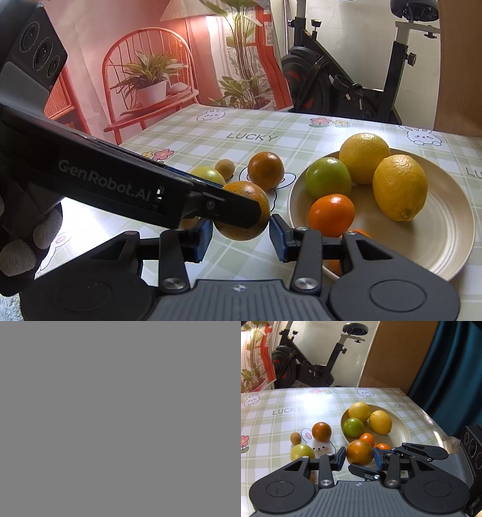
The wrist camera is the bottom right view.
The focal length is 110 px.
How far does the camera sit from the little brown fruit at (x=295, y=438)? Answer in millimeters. It's about 203 mm away.
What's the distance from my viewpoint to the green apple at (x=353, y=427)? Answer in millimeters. Depth: 244 mm.
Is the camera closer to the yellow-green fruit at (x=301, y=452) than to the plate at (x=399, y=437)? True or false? True
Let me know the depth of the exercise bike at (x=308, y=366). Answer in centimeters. Its depth is about 69.1 cm.
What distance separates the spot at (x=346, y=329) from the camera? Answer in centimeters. It's about 59.3 cm away.
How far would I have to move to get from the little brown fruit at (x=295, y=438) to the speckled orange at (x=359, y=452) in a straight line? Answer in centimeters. Around 14.5 cm.
